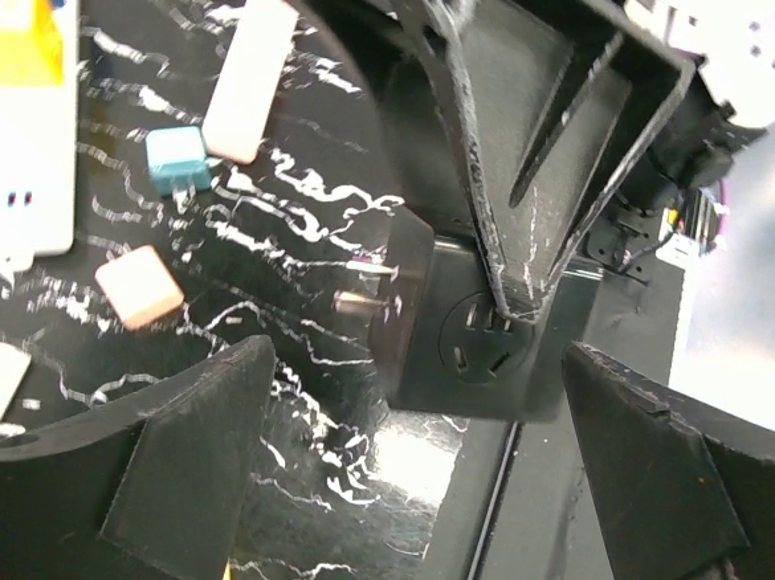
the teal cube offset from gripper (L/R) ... 19.7 centimeters to the left
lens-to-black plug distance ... 15.3 centimeters
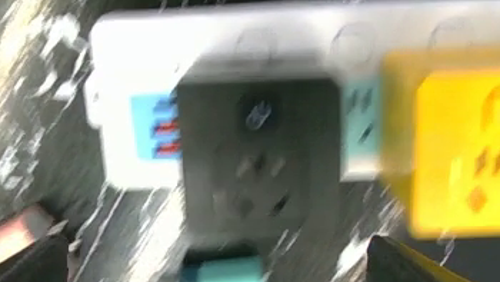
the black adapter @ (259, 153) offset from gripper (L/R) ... 1.5 centimeters to the right
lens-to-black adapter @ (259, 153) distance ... 19.6 centimeters
